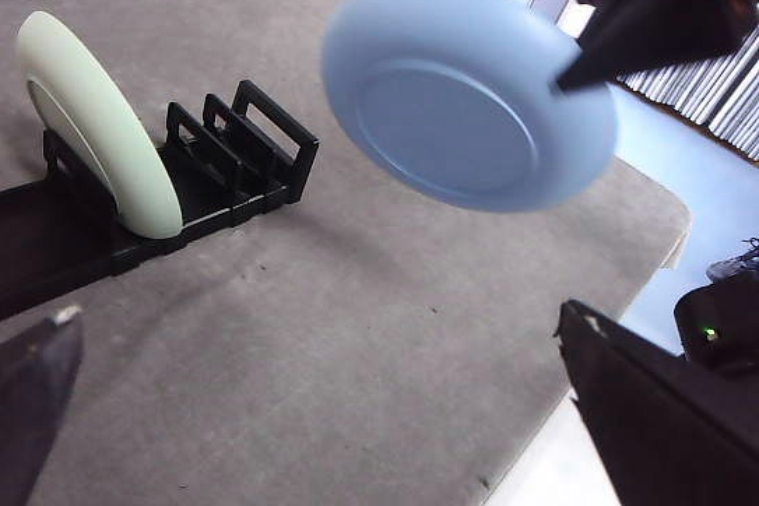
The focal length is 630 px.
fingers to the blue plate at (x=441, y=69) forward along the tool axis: 10 inches
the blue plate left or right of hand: right
